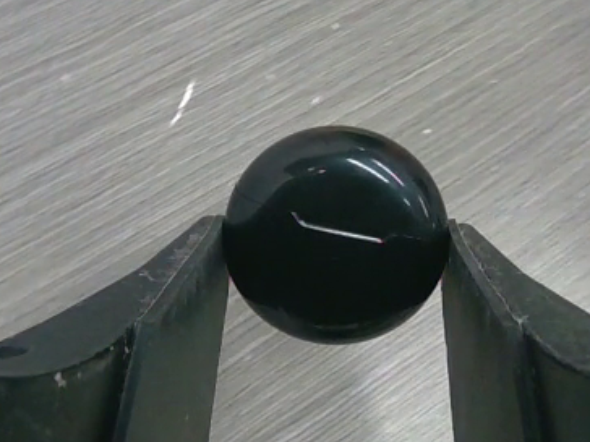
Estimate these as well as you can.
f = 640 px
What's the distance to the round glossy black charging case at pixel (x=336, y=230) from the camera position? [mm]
131 millimeters
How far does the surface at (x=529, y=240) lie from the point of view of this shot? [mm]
276 millimeters
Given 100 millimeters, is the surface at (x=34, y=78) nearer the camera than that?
No
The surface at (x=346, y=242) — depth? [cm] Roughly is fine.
13 centimeters
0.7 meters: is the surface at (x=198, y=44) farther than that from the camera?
No
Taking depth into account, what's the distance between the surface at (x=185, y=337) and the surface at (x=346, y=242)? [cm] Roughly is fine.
4 centimeters
